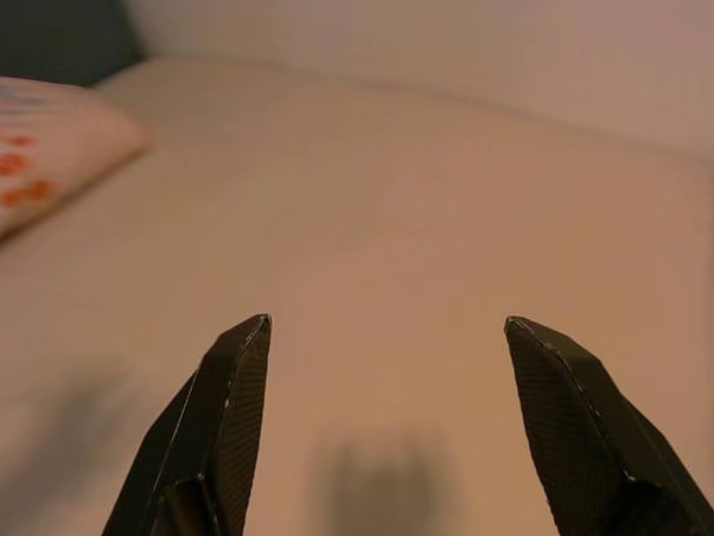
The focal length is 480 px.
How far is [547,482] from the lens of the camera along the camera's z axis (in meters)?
0.09

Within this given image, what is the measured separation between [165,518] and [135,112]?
97.5 centimetres

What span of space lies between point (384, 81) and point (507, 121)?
0.23 metres

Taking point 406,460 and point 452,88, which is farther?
point 452,88

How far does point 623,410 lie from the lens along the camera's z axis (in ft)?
0.26

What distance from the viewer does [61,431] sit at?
0.45m

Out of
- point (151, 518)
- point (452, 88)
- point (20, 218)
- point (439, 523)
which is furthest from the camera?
point (452, 88)

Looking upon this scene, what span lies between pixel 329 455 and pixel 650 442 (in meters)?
0.36

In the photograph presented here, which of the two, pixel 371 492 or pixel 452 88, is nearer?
pixel 371 492

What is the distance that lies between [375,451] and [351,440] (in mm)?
22

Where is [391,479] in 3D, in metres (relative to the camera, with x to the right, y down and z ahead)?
(0.028, 0.170, 0.390)

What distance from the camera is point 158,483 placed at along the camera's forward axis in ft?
0.22

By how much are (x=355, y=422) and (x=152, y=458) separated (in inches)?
14.62

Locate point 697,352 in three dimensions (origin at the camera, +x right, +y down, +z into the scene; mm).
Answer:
(330, 82, 475)

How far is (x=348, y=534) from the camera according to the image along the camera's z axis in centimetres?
36.4

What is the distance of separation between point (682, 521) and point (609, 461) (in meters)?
0.01

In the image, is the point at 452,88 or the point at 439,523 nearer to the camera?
the point at 439,523

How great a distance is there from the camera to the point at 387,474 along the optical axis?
15.49 inches

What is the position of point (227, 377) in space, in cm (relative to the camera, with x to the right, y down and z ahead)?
(-2.3, 1.9, 8.4)

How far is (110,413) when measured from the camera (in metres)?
0.45

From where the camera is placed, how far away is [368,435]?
1.366 feet

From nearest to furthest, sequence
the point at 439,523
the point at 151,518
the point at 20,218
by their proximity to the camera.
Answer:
the point at 151,518
the point at 439,523
the point at 20,218

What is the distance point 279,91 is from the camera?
0.89 m
